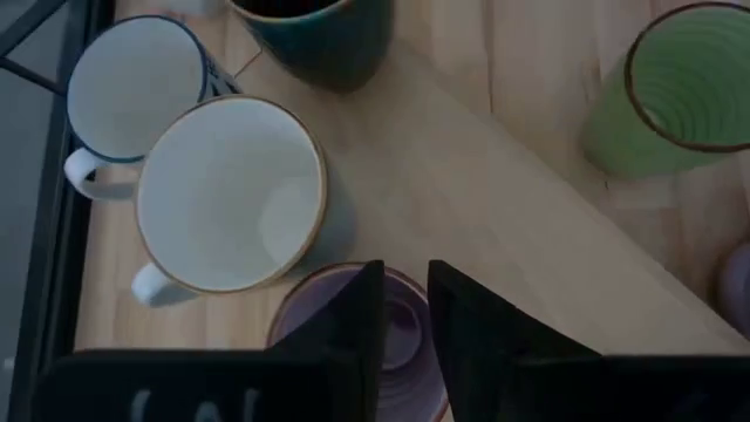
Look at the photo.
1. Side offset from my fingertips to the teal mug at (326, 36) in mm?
Should be 39 mm left.
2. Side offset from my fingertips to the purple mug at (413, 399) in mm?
Should be 6 mm right.
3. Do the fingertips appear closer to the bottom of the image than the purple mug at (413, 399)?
No.
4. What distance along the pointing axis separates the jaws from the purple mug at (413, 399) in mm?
Approx. 40 mm.
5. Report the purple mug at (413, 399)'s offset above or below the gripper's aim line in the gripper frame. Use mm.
It's 85 mm down.
